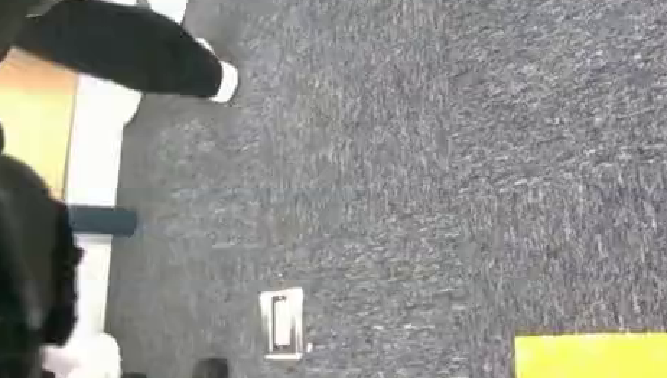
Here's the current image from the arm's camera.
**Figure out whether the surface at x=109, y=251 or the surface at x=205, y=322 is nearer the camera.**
surface at x=205, y=322

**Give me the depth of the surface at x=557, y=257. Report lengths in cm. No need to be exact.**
57

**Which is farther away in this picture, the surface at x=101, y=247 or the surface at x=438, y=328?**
surface at x=101, y=247

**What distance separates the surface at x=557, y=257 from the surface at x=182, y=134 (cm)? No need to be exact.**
92

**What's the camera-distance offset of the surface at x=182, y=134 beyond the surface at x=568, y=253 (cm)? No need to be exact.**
75

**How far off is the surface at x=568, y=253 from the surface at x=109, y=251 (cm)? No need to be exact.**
127

